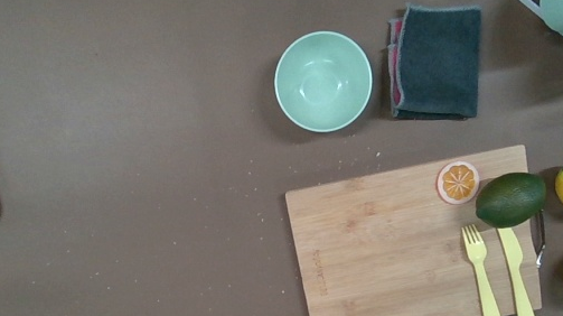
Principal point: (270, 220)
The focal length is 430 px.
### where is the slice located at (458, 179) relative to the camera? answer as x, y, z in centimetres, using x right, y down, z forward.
(25.3, -5.5, 58.1)

